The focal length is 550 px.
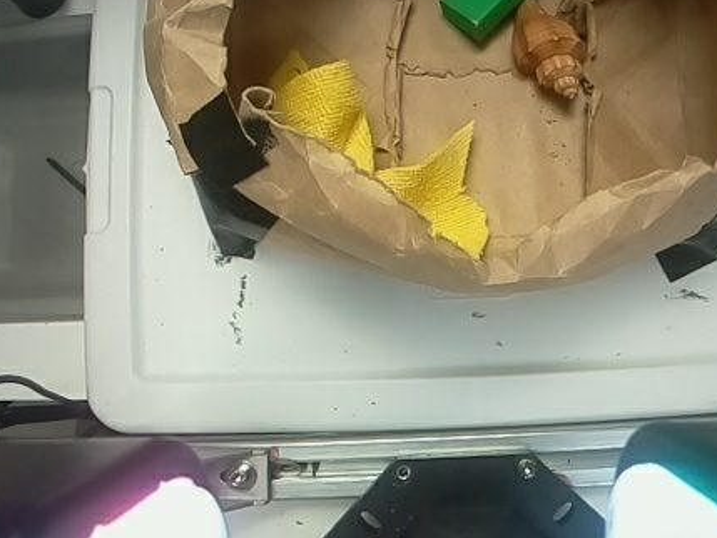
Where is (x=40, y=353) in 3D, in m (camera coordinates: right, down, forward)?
(-0.182, 0.048, 0.316)

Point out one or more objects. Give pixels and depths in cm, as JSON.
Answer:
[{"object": "white tray", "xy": [470, 355], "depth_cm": 28.1}, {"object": "brown paper bag", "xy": [386, 231], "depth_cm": 16.9}, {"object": "seashell", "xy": [549, 54], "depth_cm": 26.9}, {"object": "yellow cloth", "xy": [423, 184], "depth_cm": 26.1}]

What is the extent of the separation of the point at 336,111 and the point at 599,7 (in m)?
0.15

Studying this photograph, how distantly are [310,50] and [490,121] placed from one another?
0.10 metres

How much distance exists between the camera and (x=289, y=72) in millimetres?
295

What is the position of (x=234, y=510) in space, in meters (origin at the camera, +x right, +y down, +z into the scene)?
(-0.065, 0.126, 0.286)

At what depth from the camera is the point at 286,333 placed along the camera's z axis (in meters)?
0.29

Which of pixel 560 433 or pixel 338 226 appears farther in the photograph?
pixel 560 433

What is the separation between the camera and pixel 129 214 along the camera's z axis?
11.97 inches

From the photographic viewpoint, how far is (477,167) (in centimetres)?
28.8

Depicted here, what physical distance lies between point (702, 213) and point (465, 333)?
0.436 ft

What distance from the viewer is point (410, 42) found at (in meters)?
0.30

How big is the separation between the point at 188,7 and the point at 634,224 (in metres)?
0.17

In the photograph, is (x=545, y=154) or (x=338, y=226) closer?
(x=338, y=226)

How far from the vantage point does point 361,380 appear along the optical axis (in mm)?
284

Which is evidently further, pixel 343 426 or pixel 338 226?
pixel 343 426

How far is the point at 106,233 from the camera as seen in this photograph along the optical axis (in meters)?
0.30

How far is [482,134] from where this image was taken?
290 millimetres
